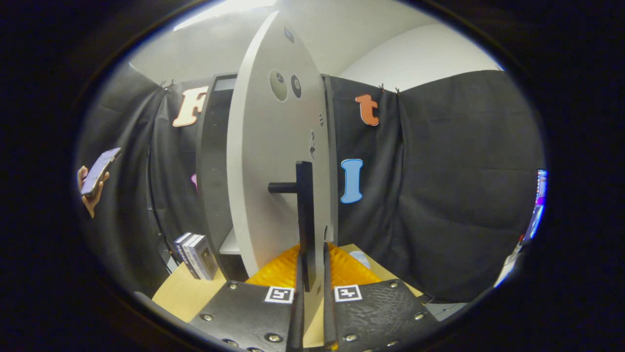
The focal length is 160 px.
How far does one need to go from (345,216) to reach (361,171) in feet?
1.07

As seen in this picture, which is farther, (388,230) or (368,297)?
(388,230)

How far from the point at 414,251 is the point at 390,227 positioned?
27.8 cm

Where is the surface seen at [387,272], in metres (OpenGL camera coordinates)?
(0.344, -0.497, -0.597)

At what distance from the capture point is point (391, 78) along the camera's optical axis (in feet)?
3.40

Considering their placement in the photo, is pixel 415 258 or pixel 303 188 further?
pixel 415 258

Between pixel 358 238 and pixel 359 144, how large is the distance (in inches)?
27.39

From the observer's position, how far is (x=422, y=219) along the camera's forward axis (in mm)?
827

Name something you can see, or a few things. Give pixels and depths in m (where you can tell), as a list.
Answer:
- phone (100, 171)
- light shelf (229, 244): 0.428 m
- orange mat (348, 268)
- table (188, 294)
- pale door (273, 161)
- black handle (305, 220)

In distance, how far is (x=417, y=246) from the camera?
81.8 centimetres

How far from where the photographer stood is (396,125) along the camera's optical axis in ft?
3.18

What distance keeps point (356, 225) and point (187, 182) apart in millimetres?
1023

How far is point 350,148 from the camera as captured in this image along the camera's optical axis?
3.010 ft

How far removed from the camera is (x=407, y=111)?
2.989ft

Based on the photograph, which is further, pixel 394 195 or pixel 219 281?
pixel 394 195

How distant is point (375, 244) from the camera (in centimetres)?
101.0

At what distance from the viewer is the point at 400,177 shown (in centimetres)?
99.6

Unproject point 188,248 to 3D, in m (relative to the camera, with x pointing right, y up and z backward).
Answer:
(-0.518, -0.307, -0.440)
